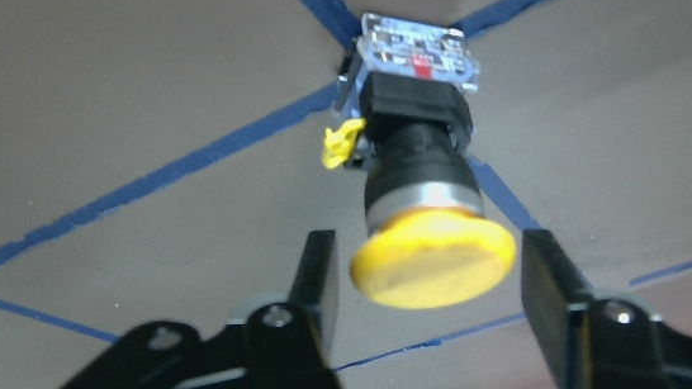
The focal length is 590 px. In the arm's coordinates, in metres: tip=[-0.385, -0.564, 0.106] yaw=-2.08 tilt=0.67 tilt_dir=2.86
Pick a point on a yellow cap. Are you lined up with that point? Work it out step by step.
Yellow cap: pixel (430, 261)
Spot straight below the gripper: (430, 257)
Gap right in the picture: about -0.001 m
Gap up in the picture: about 0.008 m
Picture right, in the arm's axes = (cos(yaw), sin(yaw)) = (cos(-2.08), sin(-2.08)) = (-0.487, -0.873)
Picture up, in the arm's axes = (-sin(yaw), cos(yaw)) = (0.873, -0.487)
Move = gap right * picture right + gap up * picture up = -0.001 * (-0.487, -0.873) + 0.008 * (0.873, -0.487) = (0.007, -0.003) m
Goal = tip + move = (-0.385, -0.564) + (0.007, -0.003) = (-0.378, -0.567) m
Distance to move = sqrt(0.007^2 + (-0.003)^2) = 0.008 m
Lined up (within 0.02 m)? 0.008 < 0.02, so yes
